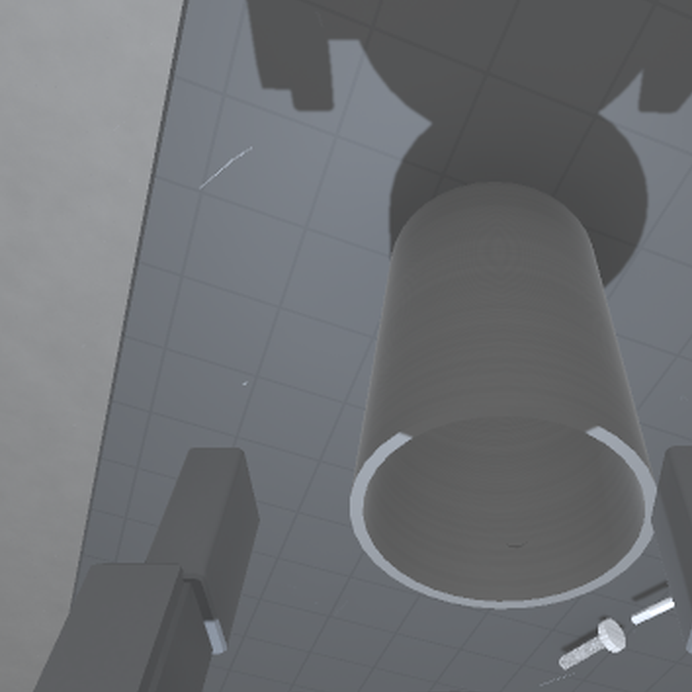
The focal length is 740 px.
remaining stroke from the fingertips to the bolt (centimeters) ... 10.9
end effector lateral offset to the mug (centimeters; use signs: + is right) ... 1.0
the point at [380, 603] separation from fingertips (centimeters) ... 26.2
